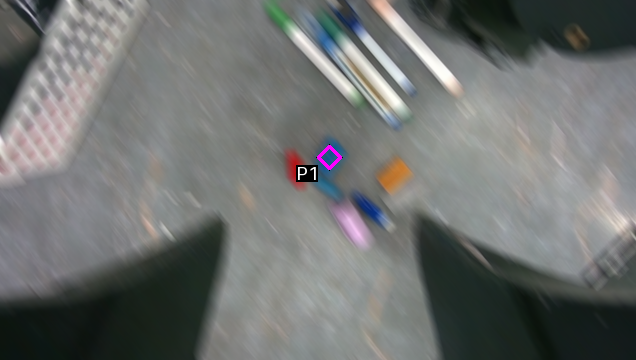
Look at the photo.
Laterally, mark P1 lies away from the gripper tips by 0.9 centimeters right.
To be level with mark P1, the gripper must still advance 13.3 centimeters.
